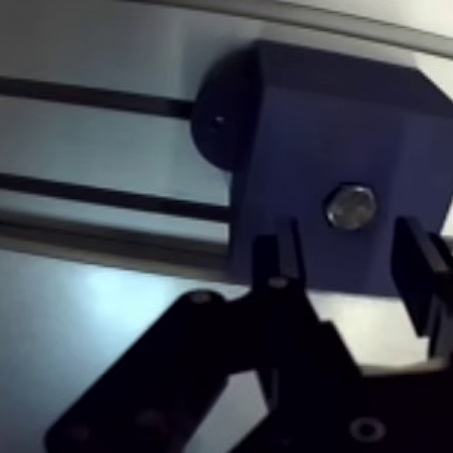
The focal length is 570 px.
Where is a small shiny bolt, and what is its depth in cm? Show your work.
Position in the image: (353, 204)
Edge pixels: (325, 207), (377, 207)
Size in the image = 377 - 325 = 52 px
Physical size ≈ 1.8 cm
Distance = focal length × physical size / size in the image = 570 × 1.8 / 52 = 19.7 cm
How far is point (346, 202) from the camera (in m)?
0.189
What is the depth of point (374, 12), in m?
0.230
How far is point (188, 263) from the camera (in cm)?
28.0
